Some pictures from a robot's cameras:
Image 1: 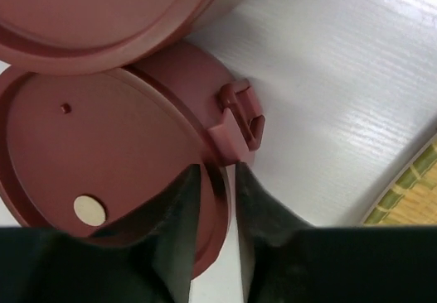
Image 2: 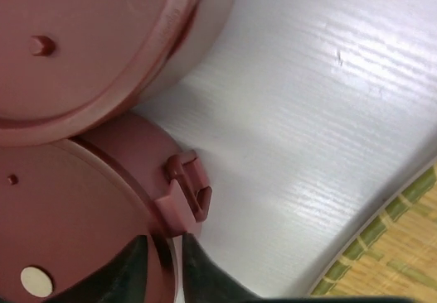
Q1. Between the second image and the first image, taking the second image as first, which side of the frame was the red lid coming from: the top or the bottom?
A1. the bottom

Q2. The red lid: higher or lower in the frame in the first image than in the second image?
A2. higher

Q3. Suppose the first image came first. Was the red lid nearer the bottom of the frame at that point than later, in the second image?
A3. no

